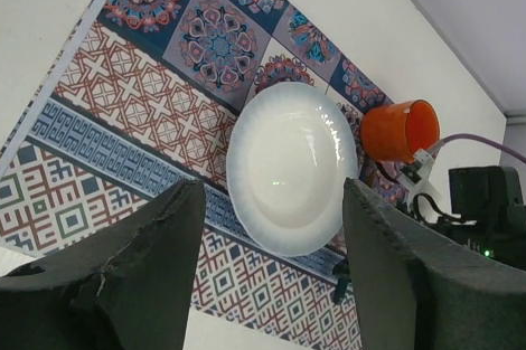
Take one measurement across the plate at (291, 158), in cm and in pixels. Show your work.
Actual size ≈ 20.5 cm
Opposite edges: (265, 248), (314, 88)
Size in pixels = √((314 − 265)² + (248 − 88)²) = 167 px
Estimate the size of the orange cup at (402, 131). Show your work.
Actual size ≈ 11.4 cm
Opposite edges: (360, 131), (439, 131)
Size in pixels = 439 − 360 = 79 px
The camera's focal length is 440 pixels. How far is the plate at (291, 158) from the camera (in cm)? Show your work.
Depth = focal length × actual size / size in pixels = 440 × 20.5 / 167 = 54.0 cm
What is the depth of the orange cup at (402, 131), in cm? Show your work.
Depth = focal length × actual size / size in pixels = 440 × 11.4 / 79 = 63.5 cm
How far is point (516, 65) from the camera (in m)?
0.88
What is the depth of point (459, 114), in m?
0.86
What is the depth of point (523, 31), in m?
0.80
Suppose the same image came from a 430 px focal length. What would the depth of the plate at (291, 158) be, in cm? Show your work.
Depth = focal length × actual size / size in pixels = 430 × 20.5 / 167 = 52.8 cm
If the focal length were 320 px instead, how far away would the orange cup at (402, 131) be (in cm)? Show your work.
Depth = focal length × actual size / size in pixels = 320 × 11.4 / 79 = 46.2 cm
